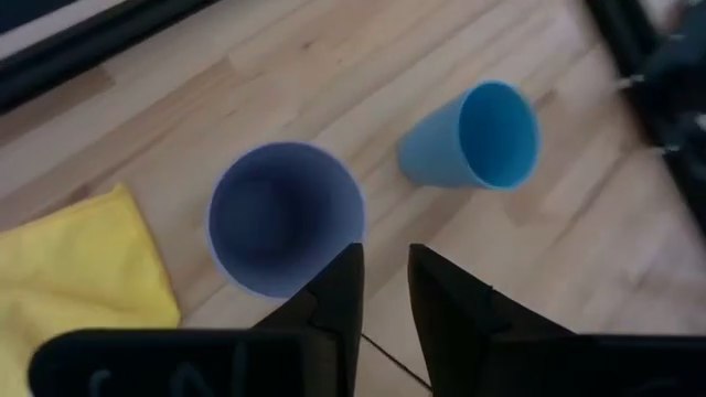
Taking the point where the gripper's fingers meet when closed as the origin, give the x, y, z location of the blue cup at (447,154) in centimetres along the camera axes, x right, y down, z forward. (5.5, -5.3, 14.4)
